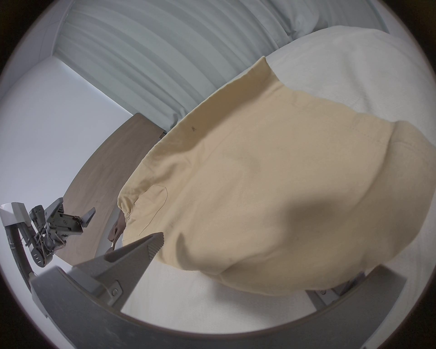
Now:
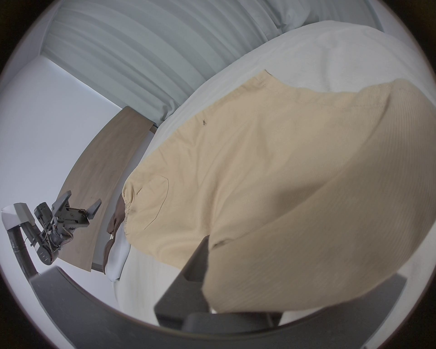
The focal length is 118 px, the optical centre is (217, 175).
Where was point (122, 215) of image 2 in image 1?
[123, 225]
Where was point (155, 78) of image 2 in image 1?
[166, 86]
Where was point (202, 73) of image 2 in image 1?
[213, 82]
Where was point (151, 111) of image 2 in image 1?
[162, 119]
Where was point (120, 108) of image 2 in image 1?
[131, 114]
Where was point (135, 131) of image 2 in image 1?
[144, 138]
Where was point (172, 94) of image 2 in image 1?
[183, 103]
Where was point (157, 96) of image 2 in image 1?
[167, 104]
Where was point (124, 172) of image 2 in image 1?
hidden
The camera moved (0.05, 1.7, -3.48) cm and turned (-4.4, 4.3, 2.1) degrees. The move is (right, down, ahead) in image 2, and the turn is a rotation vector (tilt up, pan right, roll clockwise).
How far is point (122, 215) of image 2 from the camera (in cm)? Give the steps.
In image 1: (123, 225)
Lens distortion: too large to triangulate
Estimated depth ~ 35.0 cm
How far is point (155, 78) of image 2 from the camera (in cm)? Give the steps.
In image 1: (166, 86)
Lens distortion: too large to triangulate
Estimated depth ~ 81.0 cm
